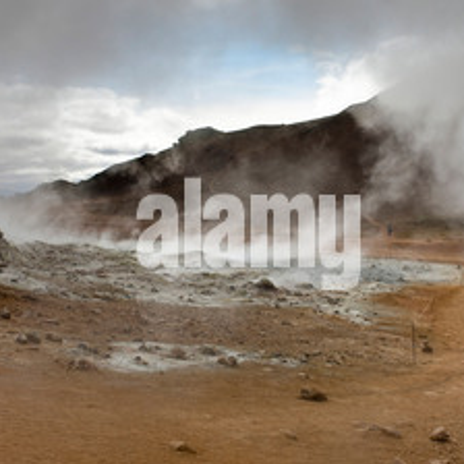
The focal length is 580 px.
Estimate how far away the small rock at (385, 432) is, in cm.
568.0
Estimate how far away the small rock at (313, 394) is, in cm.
685.9
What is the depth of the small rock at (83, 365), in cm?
734.6
